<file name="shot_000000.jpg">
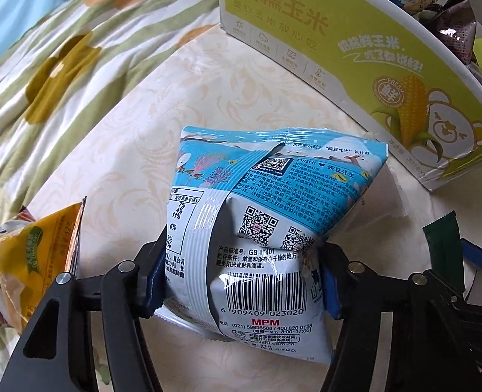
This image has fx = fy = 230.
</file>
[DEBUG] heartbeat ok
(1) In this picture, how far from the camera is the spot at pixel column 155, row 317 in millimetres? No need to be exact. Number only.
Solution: 145
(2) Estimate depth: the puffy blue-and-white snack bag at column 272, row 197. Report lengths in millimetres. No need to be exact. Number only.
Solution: 83
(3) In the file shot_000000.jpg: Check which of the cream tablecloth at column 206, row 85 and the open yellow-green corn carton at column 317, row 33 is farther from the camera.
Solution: cream tablecloth
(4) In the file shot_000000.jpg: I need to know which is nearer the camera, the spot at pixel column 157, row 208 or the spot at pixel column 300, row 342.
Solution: spot at pixel column 300, row 342
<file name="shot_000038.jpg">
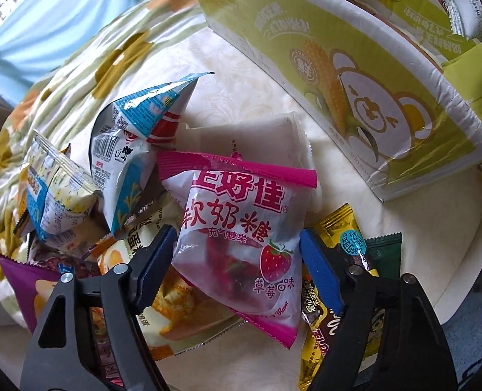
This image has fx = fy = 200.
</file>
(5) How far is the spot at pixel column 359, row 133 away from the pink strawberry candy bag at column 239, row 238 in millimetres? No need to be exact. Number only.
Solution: 107
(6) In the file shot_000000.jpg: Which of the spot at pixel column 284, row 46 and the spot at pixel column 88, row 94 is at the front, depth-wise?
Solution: spot at pixel column 284, row 46
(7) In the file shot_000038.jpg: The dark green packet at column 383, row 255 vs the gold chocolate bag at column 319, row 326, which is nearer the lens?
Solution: gold chocolate bag
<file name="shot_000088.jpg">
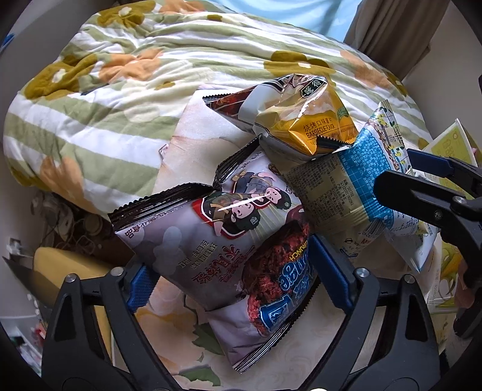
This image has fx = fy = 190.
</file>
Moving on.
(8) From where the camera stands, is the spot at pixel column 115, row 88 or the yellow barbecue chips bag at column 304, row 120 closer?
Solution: yellow barbecue chips bag at column 304, row 120
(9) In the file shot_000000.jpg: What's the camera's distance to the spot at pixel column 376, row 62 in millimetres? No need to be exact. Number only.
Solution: 124
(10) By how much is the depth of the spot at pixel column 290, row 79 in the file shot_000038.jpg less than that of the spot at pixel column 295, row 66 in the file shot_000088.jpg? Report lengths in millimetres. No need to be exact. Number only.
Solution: 364
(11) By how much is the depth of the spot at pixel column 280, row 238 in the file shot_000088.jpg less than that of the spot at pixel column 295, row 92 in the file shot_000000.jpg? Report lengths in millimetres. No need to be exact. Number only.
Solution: 116
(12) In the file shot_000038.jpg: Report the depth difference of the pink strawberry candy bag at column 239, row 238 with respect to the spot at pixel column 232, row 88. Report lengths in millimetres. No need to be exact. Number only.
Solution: -97
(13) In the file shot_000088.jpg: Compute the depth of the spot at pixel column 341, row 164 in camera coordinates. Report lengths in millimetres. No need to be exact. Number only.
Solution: 102
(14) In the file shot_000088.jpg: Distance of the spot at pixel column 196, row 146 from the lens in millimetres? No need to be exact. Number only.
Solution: 173
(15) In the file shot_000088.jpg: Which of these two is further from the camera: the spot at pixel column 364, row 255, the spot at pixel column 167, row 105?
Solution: spot at pixel column 167, row 105
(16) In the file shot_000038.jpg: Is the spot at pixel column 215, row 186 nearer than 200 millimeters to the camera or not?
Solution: Yes
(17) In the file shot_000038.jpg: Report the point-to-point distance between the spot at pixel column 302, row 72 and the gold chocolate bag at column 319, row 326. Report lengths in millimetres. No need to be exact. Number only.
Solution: 176
